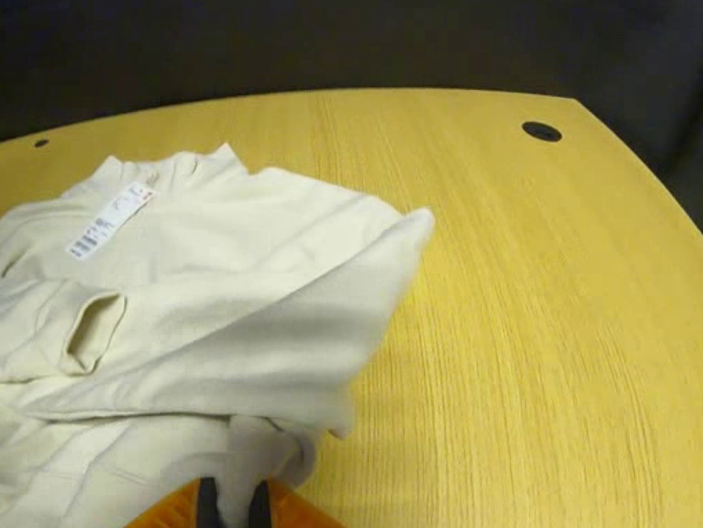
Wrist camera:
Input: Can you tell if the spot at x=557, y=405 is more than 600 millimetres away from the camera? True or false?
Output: False.
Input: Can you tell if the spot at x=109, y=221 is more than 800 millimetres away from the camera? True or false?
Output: False.
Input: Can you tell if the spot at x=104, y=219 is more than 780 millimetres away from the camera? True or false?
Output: False.
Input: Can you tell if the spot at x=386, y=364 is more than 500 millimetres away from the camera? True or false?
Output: False.
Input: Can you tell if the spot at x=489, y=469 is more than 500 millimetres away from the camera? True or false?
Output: False.
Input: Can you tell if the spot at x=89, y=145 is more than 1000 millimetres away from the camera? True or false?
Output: False.
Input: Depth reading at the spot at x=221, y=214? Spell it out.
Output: Four hundred seventeen millimetres.
